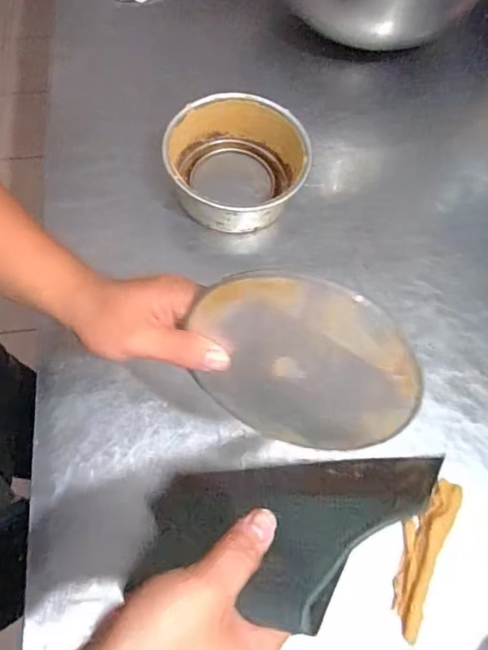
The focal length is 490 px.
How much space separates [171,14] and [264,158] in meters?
0.329

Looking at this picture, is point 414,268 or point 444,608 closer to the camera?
point 444,608

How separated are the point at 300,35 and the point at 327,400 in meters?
0.584

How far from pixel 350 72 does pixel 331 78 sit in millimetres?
28

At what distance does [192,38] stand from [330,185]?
1.176 ft

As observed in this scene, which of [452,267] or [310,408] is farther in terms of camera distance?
[452,267]

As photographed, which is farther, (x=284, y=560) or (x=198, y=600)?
(x=284, y=560)

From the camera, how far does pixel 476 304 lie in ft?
1.837

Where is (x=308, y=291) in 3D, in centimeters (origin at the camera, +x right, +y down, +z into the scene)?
(3.2, -2.0, 25.7)

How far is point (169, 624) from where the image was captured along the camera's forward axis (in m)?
0.245

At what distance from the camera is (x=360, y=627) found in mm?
470

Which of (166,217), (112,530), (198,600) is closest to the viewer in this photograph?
(198,600)

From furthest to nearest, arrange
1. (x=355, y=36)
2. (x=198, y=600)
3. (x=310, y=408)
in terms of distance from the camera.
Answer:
(x=355, y=36) → (x=310, y=408) → (x=198, y=600)

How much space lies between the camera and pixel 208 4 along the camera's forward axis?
676 mm

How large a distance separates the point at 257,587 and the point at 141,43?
77.0cm

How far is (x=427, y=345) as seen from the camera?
0.546 m

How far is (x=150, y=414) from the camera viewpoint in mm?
488

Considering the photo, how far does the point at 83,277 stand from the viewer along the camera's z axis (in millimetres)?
314

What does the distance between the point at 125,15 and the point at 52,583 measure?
763 millimetres

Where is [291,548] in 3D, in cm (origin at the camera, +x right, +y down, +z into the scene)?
(2.3, 11.6, 29.6)

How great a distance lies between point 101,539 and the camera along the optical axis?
461 mm

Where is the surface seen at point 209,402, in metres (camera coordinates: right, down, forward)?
(-0.036, 0.068, 0.492)

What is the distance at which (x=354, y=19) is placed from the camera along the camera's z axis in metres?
0.600
